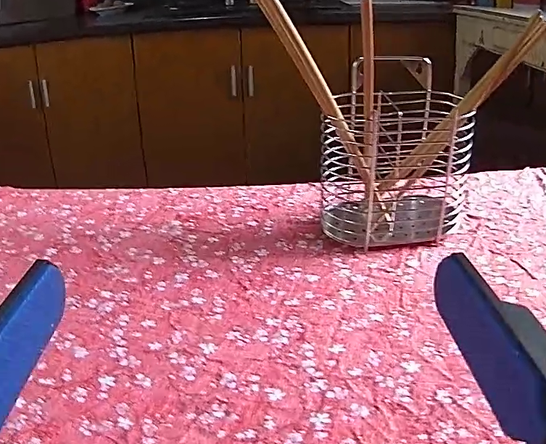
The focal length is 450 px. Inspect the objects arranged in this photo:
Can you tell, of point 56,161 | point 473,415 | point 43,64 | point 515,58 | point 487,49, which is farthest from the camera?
point 56,161

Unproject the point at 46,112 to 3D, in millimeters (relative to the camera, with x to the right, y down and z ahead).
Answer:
(-832, -376, 1457)

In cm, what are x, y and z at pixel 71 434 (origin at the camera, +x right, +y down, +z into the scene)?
(-11.9, 13.7, 23.4)

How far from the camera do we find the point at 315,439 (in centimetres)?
24.3

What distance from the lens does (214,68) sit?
142.8cm

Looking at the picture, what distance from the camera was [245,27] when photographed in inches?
53.81

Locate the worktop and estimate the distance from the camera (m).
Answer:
(222, 373), 0.290 m

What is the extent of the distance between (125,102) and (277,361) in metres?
1.371

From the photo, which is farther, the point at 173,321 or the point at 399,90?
the point at 399,90

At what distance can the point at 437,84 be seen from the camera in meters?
1.503

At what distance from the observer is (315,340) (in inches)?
12.50

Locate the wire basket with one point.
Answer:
(397, 169)

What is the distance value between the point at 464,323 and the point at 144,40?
1.486m

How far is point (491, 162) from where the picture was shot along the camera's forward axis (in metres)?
1.283

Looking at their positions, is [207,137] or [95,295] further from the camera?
[207,137]

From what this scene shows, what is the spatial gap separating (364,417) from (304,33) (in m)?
1.359

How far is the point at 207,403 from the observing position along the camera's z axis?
267 millimetres

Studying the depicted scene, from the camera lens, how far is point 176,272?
390mm

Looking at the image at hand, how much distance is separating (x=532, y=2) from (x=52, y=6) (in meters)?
2.159
